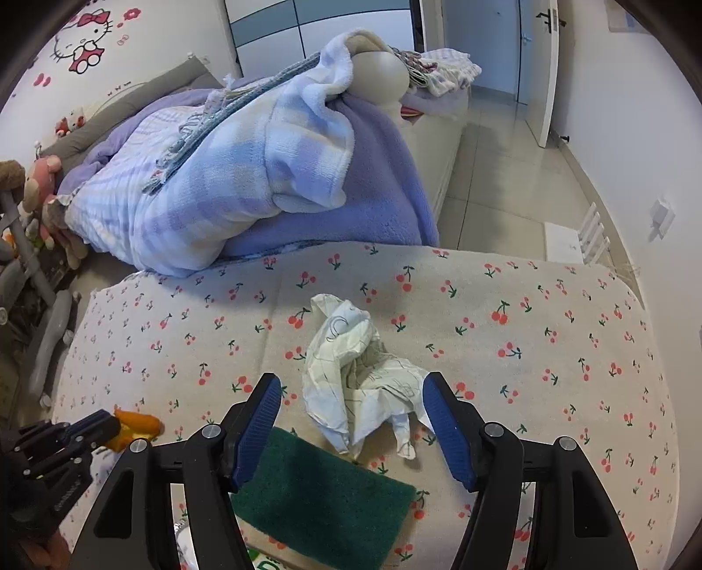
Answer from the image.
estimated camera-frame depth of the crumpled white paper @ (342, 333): 138 millimetres
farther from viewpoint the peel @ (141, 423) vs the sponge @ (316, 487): the peel
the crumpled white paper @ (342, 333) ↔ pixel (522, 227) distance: 850 millimetres
